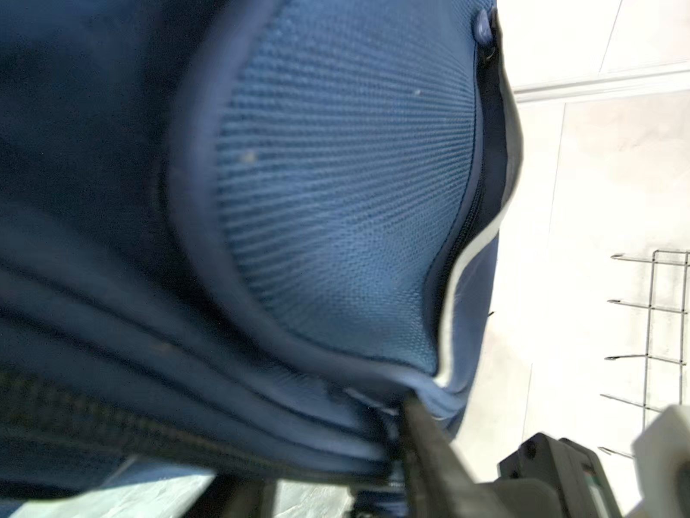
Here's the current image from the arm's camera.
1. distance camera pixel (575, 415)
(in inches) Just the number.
21.6
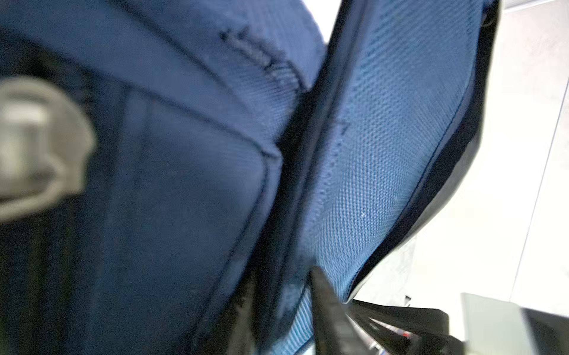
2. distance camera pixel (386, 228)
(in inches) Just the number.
5.6
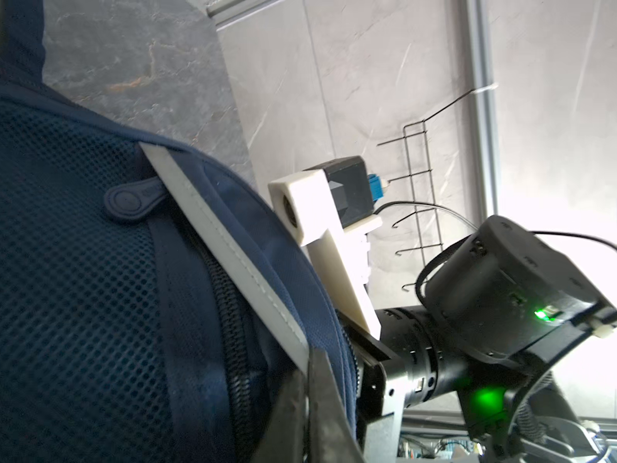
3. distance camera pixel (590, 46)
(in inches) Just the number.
17.1
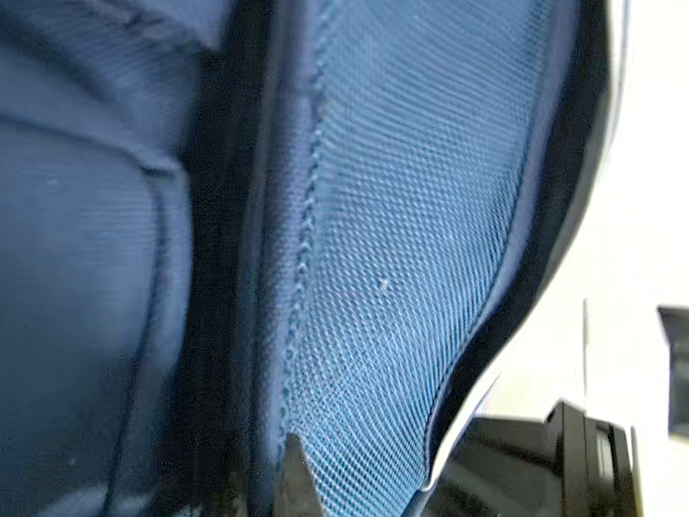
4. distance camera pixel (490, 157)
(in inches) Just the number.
4.5
